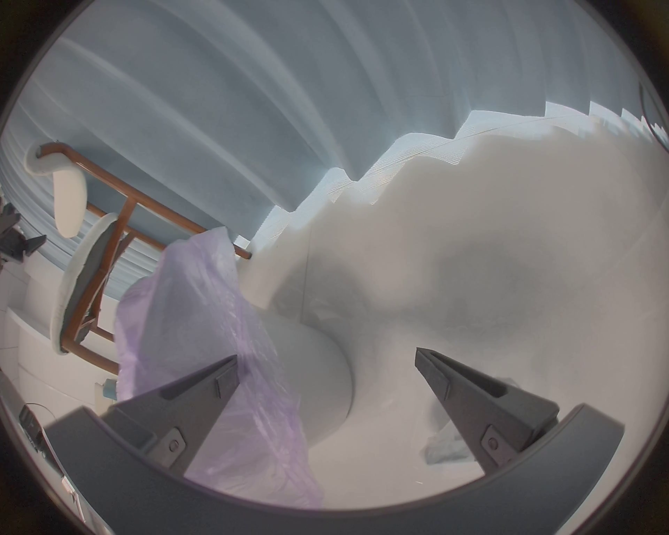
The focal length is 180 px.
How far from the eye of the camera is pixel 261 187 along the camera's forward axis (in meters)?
0.37

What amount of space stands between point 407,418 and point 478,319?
0.477ft

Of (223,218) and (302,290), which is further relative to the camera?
(223,218)

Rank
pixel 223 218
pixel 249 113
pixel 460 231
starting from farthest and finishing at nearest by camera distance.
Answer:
pixel 223 218, pixel 249 113, pixel 460 231

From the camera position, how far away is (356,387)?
21.9 cm

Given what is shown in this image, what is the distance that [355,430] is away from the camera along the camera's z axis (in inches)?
7.47

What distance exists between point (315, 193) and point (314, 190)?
36mm

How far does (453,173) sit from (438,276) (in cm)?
21.0

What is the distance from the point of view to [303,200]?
44.0 centimetres

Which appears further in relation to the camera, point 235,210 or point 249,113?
point 235,210

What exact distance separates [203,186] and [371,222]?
1.412 ft

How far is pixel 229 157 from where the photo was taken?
292 mm

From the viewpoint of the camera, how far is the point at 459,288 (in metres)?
0.20

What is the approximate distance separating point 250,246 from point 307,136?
36.7 centimetres

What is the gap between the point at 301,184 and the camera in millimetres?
416

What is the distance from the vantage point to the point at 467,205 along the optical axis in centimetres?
23.8

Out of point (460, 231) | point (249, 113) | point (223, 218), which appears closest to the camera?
point (460, 231)

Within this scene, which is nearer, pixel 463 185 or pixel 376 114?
pixel 463 185

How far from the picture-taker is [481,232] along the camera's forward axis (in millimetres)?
211

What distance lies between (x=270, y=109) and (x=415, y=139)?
0.34 meters

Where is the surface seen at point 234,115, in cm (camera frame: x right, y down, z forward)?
(-19.2, -29.4, 25.5)

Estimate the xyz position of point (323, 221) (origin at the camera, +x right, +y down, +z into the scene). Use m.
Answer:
(-0.025, -0.109, 0.411)

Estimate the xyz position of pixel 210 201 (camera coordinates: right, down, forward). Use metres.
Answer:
(-0.328, -0.179, 0.409)
